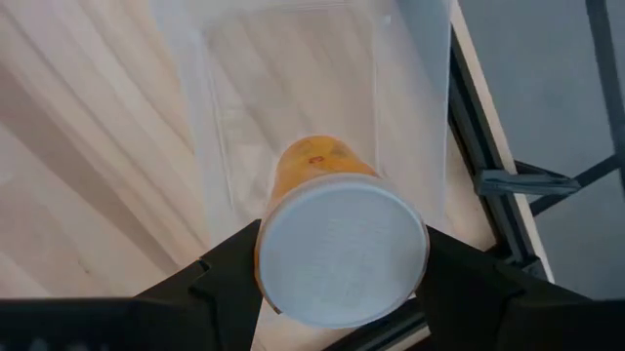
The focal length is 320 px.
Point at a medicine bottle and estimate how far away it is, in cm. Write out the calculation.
Position in the image: (337, 239)
Endpoints: (266, 215), (427, 261)
Span in pixels = sqrt((427 - 266)**2 + (261 - 215)**2) = 167 px
True span ~ 4.3 cm
Depth = focal length * true span / span in pixels = 320 * 4.3 / 167 = 8.2 cm
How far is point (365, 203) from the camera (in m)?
0.075
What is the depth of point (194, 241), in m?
0.253
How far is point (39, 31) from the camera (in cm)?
19.8
